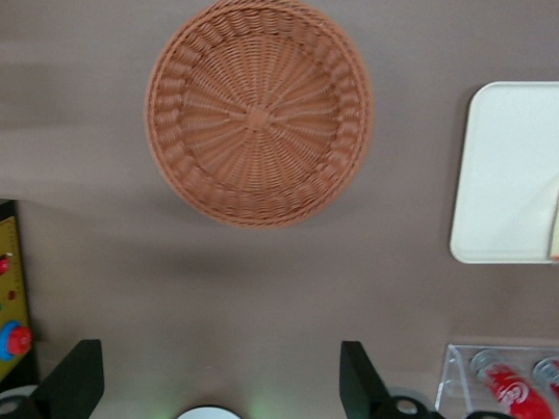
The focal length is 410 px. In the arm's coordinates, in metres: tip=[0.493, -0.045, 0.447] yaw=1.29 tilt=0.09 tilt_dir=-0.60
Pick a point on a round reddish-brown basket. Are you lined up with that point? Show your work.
Round reddish-brown basket: pixel (259, 97)
Going straight down, the gripper lands at: (252, 178)
Offset right in the image ≈ 0.011 m
Offset up in the image ≈ 0.113 m
Image right, in the arm's axes = (cos(yaw), sin(yaw)) = (cos(1.29), sin(1.29)) = (0.277, 0.961)
Image up, in the arm's axes = (-sin(yaw), cos(yaw)) = (-0.961, 0.277)
Move = offset right · image right + offset up · image up = 0.011 · (0.277, 0.961) + 0.113 · (-0.961, 0.277) = (-0.106, 0.042) m
Goal = tip + move = (0.493, -0.045) + (-0.106, 0.042) = (0.387, -0.003) m
Length of the move = √((-0.106)² + 0.042²) = 0.114 m
Lined up (within 0.02 m)? 0.114 ≥ 0.02, so no
